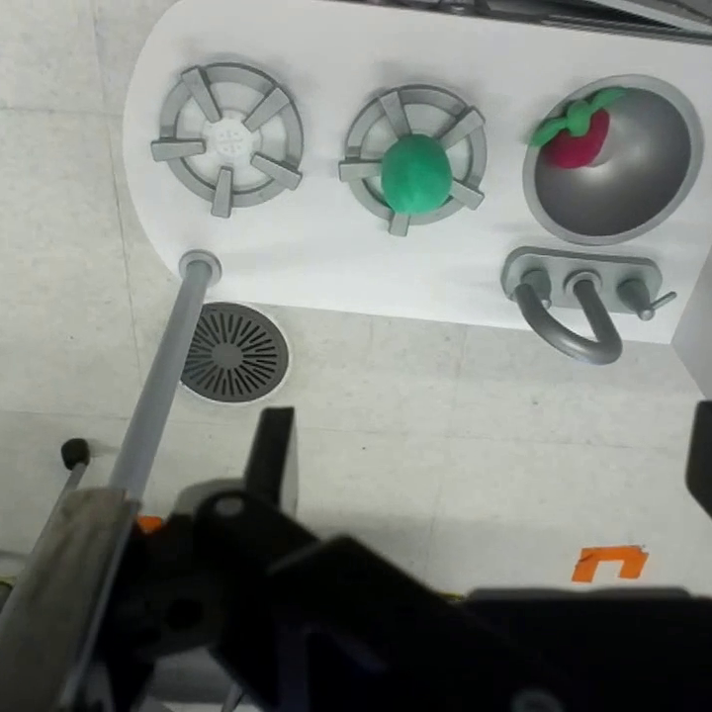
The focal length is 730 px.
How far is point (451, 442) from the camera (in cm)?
138.7
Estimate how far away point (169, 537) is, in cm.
11.5
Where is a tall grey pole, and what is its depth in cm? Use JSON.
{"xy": [197, 265], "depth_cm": 76.0}
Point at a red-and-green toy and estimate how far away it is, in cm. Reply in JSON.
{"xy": [571, 134], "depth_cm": 66.7}
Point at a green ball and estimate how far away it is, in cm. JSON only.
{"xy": [417, 179], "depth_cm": 62.9}
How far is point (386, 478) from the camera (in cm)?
146.3
